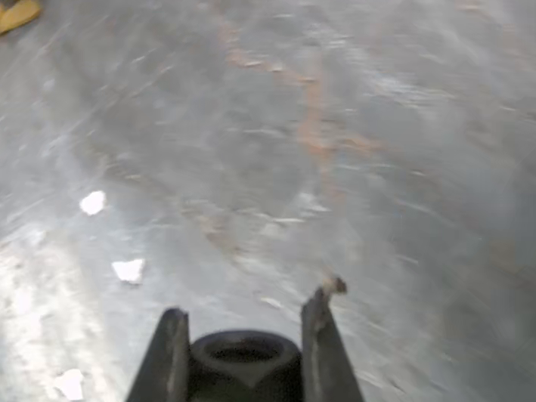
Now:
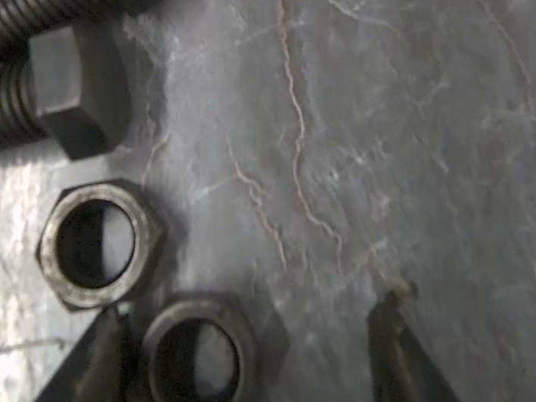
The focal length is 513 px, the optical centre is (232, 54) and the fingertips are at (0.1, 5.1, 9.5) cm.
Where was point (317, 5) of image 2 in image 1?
out of view
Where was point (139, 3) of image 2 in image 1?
out of view
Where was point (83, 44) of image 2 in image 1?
out of view
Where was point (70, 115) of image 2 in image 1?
out of view
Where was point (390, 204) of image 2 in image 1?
[13, 217]
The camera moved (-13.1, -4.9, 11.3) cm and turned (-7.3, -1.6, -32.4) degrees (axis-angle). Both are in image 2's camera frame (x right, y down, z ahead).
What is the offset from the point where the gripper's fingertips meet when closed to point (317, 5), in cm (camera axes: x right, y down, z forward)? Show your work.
In image 1: out of view, so can't triangulate
Depth by eye ~ 12.0 cm
Right of the camera = (x - centre x) * depth / focal length = (317 - 232) * 12.0 / 513 = 2.0 cm
Down from the camera = (y - centre y) * depth / focal length = (5 - 54) * 12.0 / 513 = -1.1 cm
From the fingertips = (right, down, depth) - fingertips = (2.0, -1.1, 12.0) - (0.1, 5.1, 9.5) = (1.9, -6.2, 2.5) cm
Is that point where the fingertips would close? no
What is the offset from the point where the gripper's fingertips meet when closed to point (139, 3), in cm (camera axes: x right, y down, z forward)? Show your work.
In image 1: out of view, so can't triangulate
Depth by eye ~ 10.7 cm
Right of the camera = (x - centre x) * depth / focal length = (139 - 232) * 10.7 / 513 = -1.9 cm
Down from the camera = (y - centre y) * depth / focal length = (3 - 54) * 10.7 / 513 = -1.1 cm
From the fingertips = (right, down, depth) - fingertips = (-1.9, -1.1, 10.7) - (0.1, 5.1, 9.5) = (-2.0, -6.2, 1.2) cm
Is that point where the fingertips would close? no
